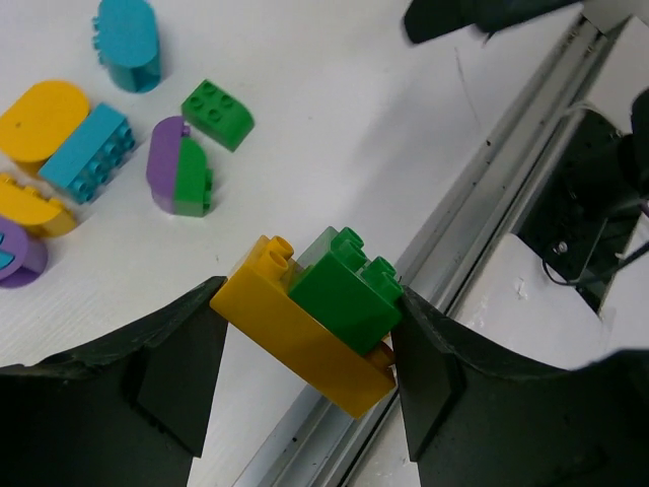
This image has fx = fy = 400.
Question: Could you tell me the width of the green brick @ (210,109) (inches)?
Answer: 1.9

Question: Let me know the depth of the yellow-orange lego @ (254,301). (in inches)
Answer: 4.8

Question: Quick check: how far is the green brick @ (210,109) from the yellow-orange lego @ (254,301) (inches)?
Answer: 8.7

